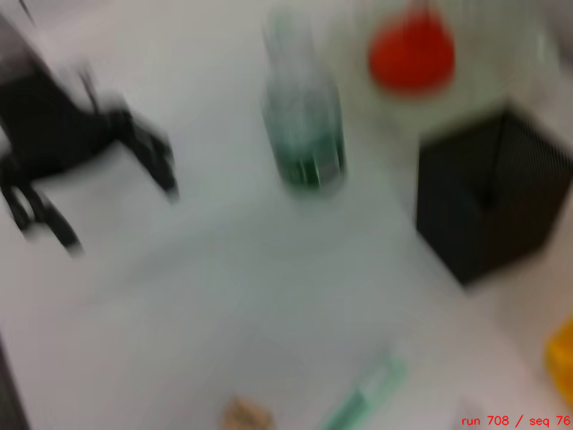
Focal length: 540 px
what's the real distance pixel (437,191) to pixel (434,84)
About 220 millimeters.
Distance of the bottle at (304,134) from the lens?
About 447 millimeters.
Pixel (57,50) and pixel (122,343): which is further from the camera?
Pixel (57,50).
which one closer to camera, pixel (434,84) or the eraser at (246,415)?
The eraser at (246,415).
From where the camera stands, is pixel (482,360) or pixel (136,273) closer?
Pixel (482,360).
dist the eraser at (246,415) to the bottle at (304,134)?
About 221 millimeters.
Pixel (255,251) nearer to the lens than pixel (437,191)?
No.
